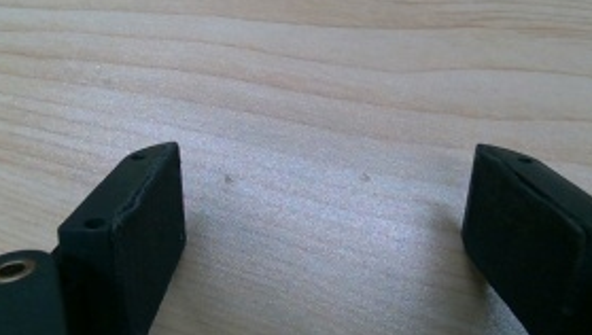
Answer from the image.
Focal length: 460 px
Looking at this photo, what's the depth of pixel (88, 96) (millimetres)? Close to 123 mm.
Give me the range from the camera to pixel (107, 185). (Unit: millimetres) Approximately 74 mm.
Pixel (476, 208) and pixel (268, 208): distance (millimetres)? 46 mm
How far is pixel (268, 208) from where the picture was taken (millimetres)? Around 108 mm.
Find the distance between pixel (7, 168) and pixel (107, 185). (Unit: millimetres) Straight line: 56 mm.
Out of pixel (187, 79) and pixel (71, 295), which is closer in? That would be pixel (71, 295).
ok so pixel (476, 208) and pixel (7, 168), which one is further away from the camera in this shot Pixel (7, 168), it's more distant.
